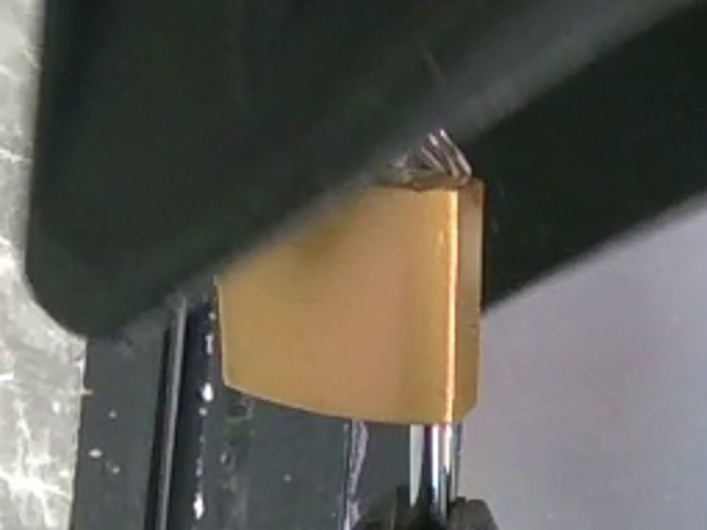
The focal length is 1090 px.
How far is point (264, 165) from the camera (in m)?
0.081
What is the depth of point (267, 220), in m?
0.083
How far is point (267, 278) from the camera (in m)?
0.118
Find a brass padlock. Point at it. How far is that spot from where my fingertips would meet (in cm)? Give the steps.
Where the fingertips would meet: at (441, 522), depth ≈ 14.9 cm
Brass padlock: at (350, 317), depth ≈ 11.4 cm
Forward = object depth − fingertip depth = 11.4 − 14.9 = -3.5 cm
Right of the fingertips ≈ -0.8 cm
Down from the fingertips ≈ -2.6 cm
Straight-line distance = √(forward² + right² + down²) = √((-3.5)² + (-0.8)² + (-2.6)²) = 4.4 cm
